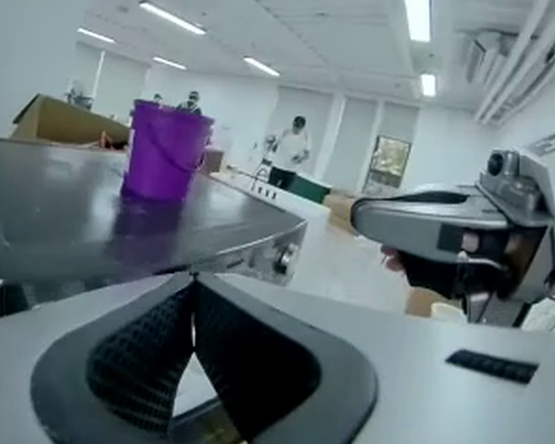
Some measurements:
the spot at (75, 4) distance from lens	0.93 m
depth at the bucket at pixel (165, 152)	0.45 m
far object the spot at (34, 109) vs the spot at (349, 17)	the spot at (349, 17)
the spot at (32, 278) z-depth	0.19 m
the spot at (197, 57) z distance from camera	4.36 m
